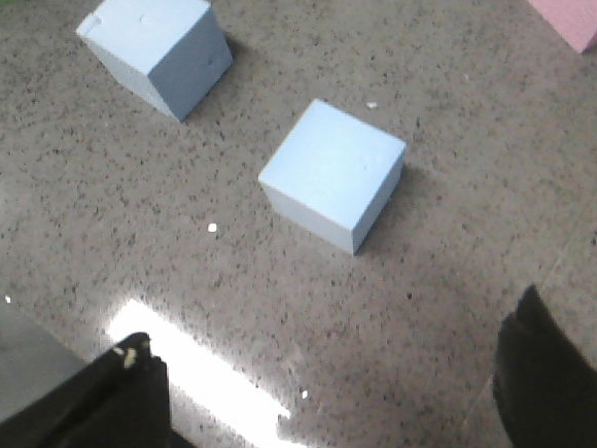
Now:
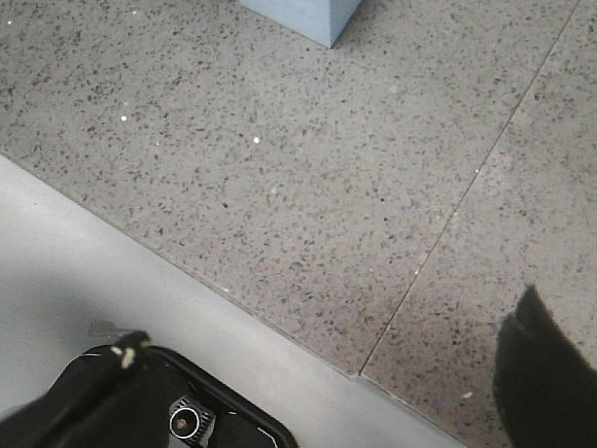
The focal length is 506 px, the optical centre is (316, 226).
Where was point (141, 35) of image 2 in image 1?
[188, 238]
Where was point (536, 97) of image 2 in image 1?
hidden
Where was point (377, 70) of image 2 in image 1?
[395, 278]
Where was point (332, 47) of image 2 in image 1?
[355, 254]
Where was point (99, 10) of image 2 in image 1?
[153, 213]
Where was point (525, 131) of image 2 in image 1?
hidden
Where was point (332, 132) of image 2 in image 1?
[354, 337]
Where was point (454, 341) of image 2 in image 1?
out of view
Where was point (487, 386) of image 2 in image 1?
out of view
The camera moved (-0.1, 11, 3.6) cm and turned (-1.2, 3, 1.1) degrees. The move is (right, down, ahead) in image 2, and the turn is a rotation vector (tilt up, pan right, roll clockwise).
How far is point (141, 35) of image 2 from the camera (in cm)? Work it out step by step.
Same point in image 1: (188, 238)
Lens distortion: small
With the camera's turn undone = (188, 238) rotated by (1.2, -3, -1.1) degrees = (160, 230)
Shift in y = 230 − 35 = 195 px
Pixels from centre = 230 − 226 = 4 px
Depth = (focal length × move down − pixels from centre × move ahead) ÷ shift = (506 × 11 − 4 × 3.6) ÷ 195 = (5566 − 14.4) ÷ 195 = 5551.6 ÷ 195 = 28.5 cm
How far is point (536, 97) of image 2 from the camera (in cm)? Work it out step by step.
Same point in image 1: hidden, so can't triangulate
Estimated depth ≈ 27.4 cm
